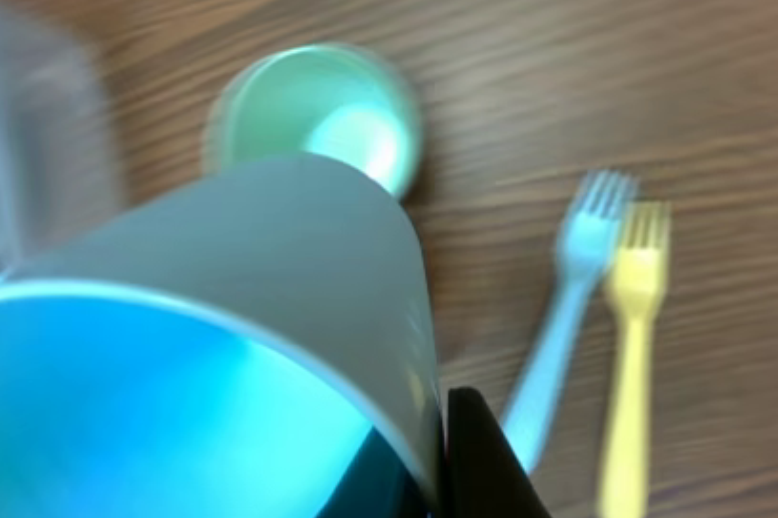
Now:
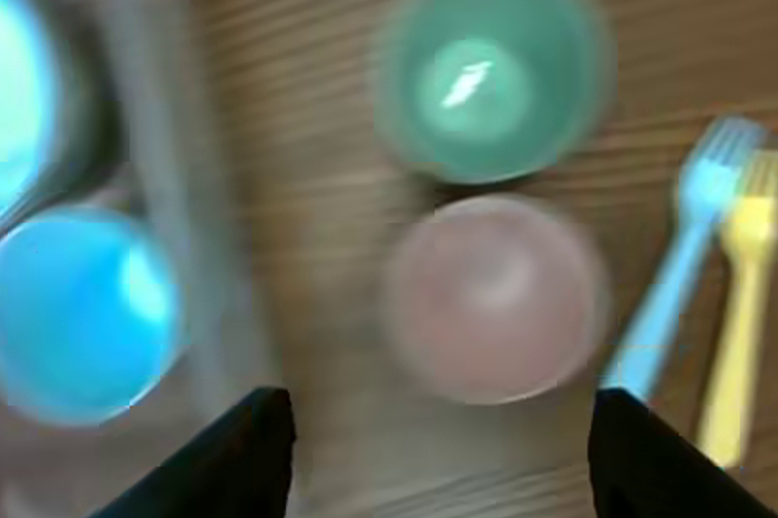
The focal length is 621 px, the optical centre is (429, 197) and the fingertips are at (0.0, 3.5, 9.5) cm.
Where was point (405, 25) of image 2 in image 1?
[232, 107]
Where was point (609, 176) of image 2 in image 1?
[498, 231]
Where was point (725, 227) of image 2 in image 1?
[607, 281]
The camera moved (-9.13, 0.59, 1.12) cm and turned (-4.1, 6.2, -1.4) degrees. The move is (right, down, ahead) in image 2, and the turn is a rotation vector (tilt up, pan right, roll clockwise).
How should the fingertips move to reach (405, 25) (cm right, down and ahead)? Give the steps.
In image 1: (232, 107)
Lens distortion: small
With the camera's turn undone = (232, 107) rotated by (4.1, -6.2, 1.4) degrees = (155, 50)
Shift in x = 155 - 405 = -250 px
Pixels from centre = 155 - 429 = -274 px
Depth = (focal length * move right - pixels from centre * move ahead) / shift = (621 * (-9.13) - (-274) * 1.12) / (-250) = (-5669.73 - (-306.88)) / (-250) = -5362.85 / (-250) = 21.5 cm
Right of the camera = (x - centre x) * depth / focal length = (405 - 429) * 21.5 / 621 = -0.8 cm
Down from the camera = (y - centre y) * depth / focal length = (25 - 197) * 21.5 / 621 = -6.0 cm
Offset = (right, down, depth) - fingertips = (-0.8, -6.0, 21.5) - (0.0, 3.5, 9.5) = (-0.8, -9.5, 12.0) cm
Would the fingertips close on that exact spot? no
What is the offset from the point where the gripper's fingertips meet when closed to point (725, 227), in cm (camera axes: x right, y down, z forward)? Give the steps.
In image 1: (607, 281)
Lens distortion: small
With the camera's turn undone = (607, 281) rotated by (4.1, -6.2, 1.4) degrees = (534, 238)
Shift in x = 534 - 725 = -191 px
Pixels from centre = 534 - 429 = 105 px
Depth = (focal length * move right - pixels from centre * move ahead) / shift = (621 * (-9.13) - 105 * 1.12) / (-191) = (-5669.73 - 117.6) / (-191) = -5787.33 / (-191) = 30.3 cm
Right of the camera ≈ 14.6 cm
Down from the camera ≈ 1.5 cm
Offset = (right, down, depth) - fingertips = (14.6, 1.5, 30.3) - (0.0, 3.5, 9.5) = (14.6, -2.0, 20.8) cm
Would the fingertips close on that exact spot? no
